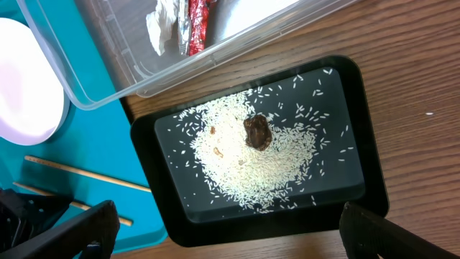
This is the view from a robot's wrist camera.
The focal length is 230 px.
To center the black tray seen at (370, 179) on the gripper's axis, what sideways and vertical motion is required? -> You'd move 7 inches right and 4 inches down.
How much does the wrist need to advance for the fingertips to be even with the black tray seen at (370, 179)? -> 6 inches more.
